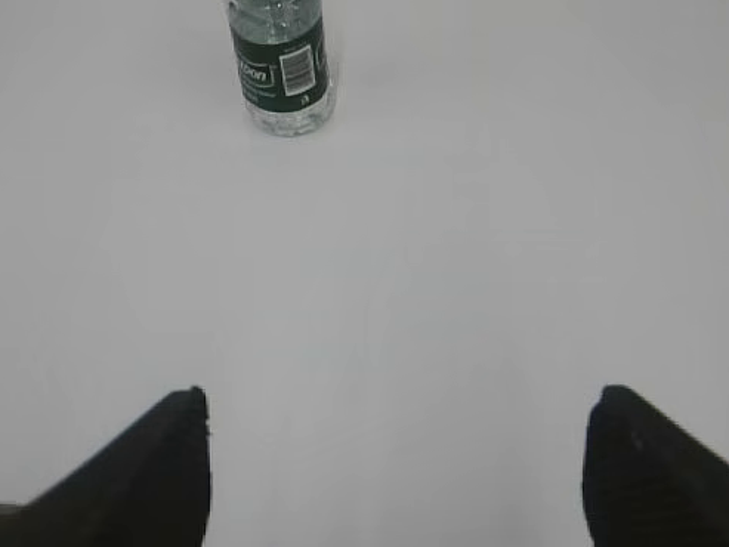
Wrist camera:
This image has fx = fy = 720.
Input: How much distance lies between the spot at pixel <726, 355> and the spot at pixel <478, 422>, point to point? Report lengths in metres.
Output: 0.132 m
Input: What's the camera's distance to the spot at pixel <110, 515>? Report lengths in metres.
Output: 0.082 m
Input: The spot at pixel <473, 349> is less than 0.9 m from camera, true? Yes or no?
Output: Yes
Input: please estimate depth for the spot at pixel <478, 422>
Report lengths in metres.
Output: 0.350 m
Input: Estimate the distance from the camera to the spot at pixel <120, 408>. Report lengths in metres.
Output: 0.364 m
Input: How far are the spot at pixel <110, 515> and the spot at pixel <120, 408> from each other? Report lengths in metres.
Output: 0.299 m
